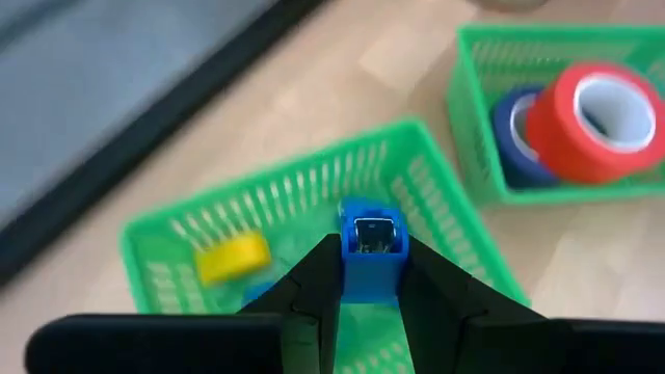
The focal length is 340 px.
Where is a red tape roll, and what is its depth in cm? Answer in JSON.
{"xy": [596, 113], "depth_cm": 17.7}
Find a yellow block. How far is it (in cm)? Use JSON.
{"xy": [241, 255], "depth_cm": 17.6}
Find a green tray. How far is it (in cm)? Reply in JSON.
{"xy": [387, 165], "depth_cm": 20.1}
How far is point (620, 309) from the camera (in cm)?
21.4
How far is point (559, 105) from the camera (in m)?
0.168
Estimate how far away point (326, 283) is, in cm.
7.1
